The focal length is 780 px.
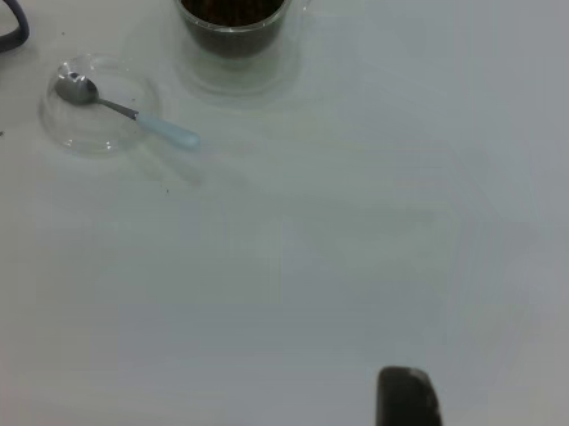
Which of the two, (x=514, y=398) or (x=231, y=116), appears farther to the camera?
(x=231, y=116)

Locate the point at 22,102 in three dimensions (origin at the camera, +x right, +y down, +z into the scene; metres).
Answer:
(-0.198, -0.084, 0.591)

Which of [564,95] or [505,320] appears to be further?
[564,95]

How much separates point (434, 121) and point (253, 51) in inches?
5.77

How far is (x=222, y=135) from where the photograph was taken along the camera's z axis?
1.909ft

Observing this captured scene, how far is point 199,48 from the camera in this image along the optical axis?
0.577m

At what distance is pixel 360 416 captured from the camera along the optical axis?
0.474 meters

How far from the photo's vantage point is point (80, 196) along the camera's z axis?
54.9 cm

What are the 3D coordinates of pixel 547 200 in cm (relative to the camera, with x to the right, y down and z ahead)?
(18.7, -0.9, 56.0)

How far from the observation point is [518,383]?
0.489 meters

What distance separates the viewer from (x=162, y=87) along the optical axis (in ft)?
1.980

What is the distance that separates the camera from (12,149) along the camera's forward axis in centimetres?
56.8

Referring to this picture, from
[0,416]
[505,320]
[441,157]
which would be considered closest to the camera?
[0,416]

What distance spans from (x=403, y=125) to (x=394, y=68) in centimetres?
5.6

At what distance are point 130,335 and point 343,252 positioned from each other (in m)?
0.152

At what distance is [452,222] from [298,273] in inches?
4.57

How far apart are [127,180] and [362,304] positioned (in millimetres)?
189

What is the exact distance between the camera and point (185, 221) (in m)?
0.541

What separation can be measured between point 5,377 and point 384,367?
0.233m

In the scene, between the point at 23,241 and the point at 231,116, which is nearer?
the point at 23,241

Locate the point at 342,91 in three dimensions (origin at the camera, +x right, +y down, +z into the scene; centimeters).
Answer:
(4.5, -9.4, 60.7)

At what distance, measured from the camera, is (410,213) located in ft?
1.806

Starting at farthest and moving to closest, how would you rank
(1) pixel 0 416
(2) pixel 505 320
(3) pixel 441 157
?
(3) pixel 441 157
(2) pixel 505 320
(1) pixel 0 416
